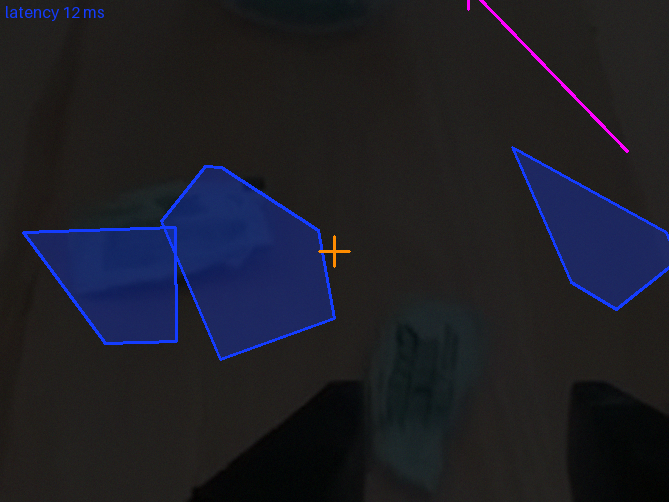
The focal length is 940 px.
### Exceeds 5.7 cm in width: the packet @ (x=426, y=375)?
No.

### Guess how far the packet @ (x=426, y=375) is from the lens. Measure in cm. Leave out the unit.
25.2

